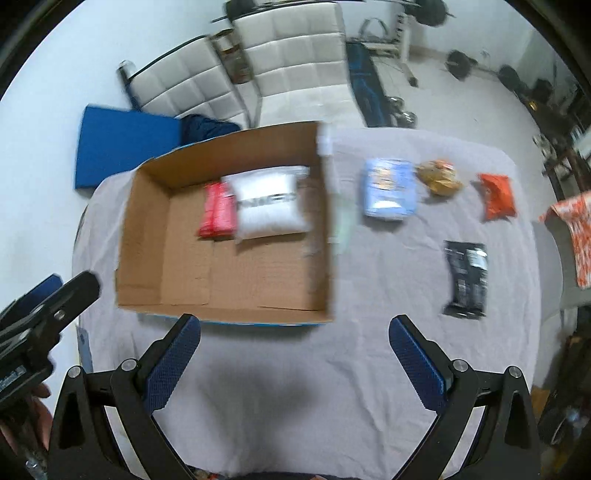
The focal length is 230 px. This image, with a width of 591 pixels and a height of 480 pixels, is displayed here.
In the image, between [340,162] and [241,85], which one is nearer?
[340,162]

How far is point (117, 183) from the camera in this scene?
0.463 metres

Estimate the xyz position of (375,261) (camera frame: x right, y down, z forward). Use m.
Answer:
(0.123, 0.016, 0.322)

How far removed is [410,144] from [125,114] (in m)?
0.884

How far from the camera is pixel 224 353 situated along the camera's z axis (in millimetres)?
331

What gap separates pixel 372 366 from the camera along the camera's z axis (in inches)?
11.29

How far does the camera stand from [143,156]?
2.083 feet

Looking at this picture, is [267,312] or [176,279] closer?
[267,312]

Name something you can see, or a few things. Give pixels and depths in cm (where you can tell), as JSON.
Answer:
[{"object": "light-blue bag", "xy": [390, 188], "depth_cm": 31.0}, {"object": "open cardboard box", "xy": [148, 292], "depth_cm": 35.8}, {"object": "yellow-brown pack", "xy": [440, 177], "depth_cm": 29.4}, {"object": "black pack", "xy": [466, 279], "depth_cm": 28.1}, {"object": "white bag", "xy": [270, 205], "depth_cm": 31.0}, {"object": "orange pack", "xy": [499, 196]}]

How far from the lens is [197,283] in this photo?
1.212ft

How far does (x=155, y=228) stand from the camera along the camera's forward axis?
389 mm

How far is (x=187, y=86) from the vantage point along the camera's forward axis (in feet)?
2.185

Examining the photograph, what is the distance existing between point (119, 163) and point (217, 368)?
709 mm

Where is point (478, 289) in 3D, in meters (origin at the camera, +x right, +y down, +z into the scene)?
(0.299, 0.063, 0.271)

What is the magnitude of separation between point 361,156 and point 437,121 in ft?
4.429

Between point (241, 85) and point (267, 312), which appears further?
point (241, 85)

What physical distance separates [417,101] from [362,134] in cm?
140.4

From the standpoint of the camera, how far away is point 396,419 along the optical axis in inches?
10.06
